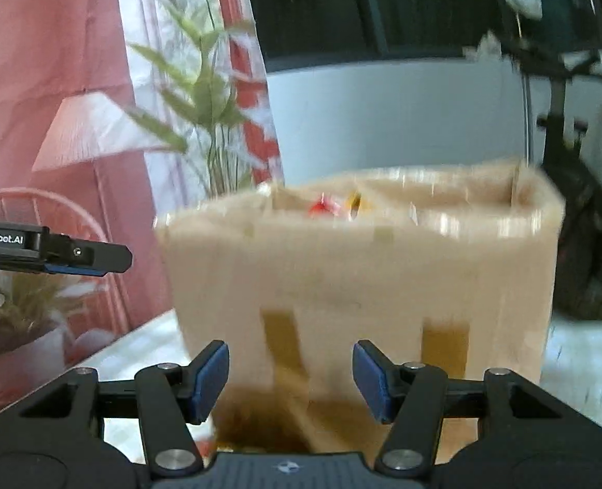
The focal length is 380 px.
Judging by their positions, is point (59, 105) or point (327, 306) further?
point (59, 105)

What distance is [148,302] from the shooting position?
0.69 metres

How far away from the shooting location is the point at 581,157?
979 mm

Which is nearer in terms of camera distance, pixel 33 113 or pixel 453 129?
pixel 33 113

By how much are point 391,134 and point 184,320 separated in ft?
3.83

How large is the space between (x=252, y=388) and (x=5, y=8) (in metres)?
0.69

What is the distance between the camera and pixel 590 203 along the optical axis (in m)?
0.96

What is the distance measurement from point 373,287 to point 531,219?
93 millimetres

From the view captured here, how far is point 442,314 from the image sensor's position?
0.20 meters

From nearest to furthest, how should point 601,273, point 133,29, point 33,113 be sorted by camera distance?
point 33,113, point 133,29, point 601,273

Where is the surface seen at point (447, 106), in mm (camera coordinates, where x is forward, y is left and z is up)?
(1332, -556, 524)

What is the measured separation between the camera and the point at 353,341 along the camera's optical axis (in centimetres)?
23.2

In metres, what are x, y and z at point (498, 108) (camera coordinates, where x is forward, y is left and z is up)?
(1.377, -0.813, 0.561)

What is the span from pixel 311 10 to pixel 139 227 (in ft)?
3.75

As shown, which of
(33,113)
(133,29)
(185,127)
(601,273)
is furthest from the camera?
(601,273)

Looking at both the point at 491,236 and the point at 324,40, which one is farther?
the point at 324,40

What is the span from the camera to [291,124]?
3.959 ft

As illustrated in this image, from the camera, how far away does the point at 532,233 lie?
0.538 ft

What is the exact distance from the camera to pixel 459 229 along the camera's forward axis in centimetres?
17.7

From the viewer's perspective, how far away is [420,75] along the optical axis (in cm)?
128.9

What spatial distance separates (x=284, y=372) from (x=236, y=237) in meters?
0.10

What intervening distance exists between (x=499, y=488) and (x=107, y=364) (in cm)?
59.1

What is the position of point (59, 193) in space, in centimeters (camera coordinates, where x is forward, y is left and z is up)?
(54.0, 39.3, 8.6)
